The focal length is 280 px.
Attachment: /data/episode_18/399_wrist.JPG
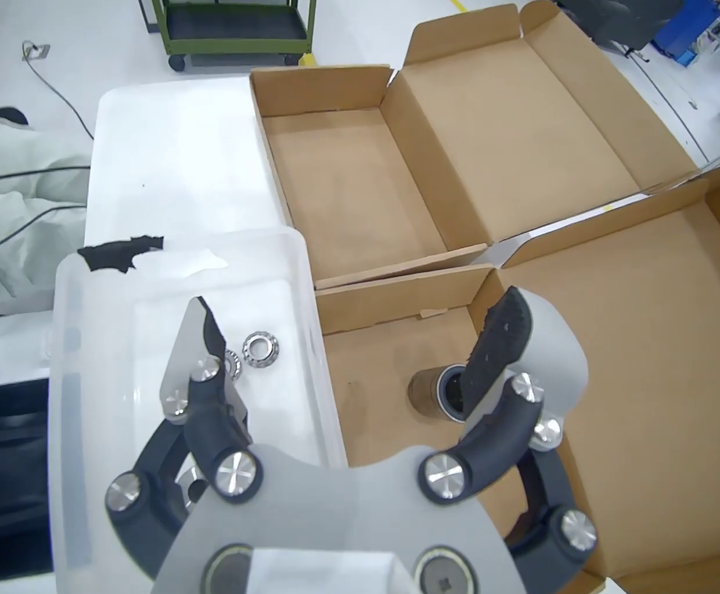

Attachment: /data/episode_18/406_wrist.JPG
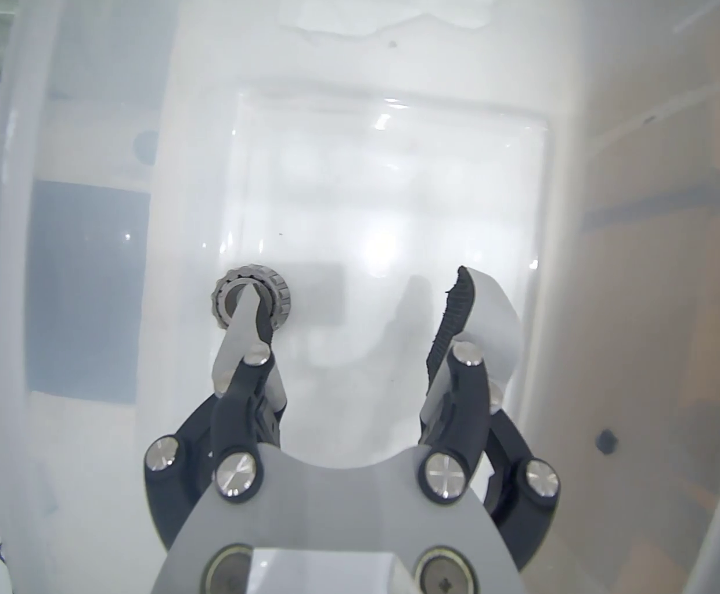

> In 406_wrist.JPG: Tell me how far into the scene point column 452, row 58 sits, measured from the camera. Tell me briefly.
Seen from the camera, point column 452, row 58 lies at a depth of 13.9 centimeters.
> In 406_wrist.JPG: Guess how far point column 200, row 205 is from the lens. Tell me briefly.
From where the picture was taken, point column 200, row 205 is about 14.2 centimeters away.
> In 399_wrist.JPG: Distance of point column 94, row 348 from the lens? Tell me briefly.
The depth of point column 94, row 348 is 26.7 centimeters.
